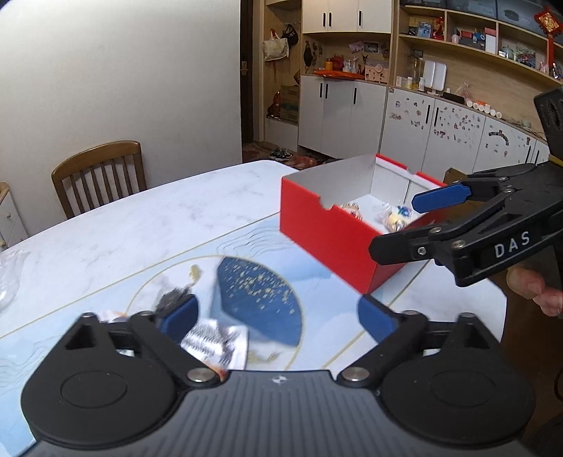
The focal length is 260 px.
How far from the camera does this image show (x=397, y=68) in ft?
5.385

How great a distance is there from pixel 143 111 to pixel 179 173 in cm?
39.7

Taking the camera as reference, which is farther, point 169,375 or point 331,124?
point 331,124

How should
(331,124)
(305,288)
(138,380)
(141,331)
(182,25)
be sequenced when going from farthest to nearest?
1. (331,124)
2. (182,25)
3. (305,288)
4. (141,331)
5. (138,380)

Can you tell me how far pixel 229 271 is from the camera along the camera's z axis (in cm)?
40.0

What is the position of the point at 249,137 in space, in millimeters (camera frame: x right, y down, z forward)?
(-380, -1258, 3281)

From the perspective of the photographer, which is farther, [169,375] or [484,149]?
[484,149]

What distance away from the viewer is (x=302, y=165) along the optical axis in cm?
267.2

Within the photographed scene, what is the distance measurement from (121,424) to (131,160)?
4.174 feet

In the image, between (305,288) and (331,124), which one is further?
(331,124)

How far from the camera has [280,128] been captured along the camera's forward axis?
9.596 feet

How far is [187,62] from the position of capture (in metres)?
1.017

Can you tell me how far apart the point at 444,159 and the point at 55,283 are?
215.8cm

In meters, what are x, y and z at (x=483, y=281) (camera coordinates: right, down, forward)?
(0.378, 0.088, 0.371)

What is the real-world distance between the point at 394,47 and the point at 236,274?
2.140 m

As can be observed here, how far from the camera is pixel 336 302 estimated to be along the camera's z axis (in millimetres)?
353

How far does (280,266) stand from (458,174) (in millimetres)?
1707

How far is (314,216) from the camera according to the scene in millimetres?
394

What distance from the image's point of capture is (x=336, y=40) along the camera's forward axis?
2150 millimetres

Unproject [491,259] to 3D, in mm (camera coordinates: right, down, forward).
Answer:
(101, 12, 94)

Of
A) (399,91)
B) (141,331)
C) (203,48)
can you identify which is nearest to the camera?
(141,331)

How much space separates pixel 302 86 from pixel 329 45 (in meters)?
0.601

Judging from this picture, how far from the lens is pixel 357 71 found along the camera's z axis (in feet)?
7.028
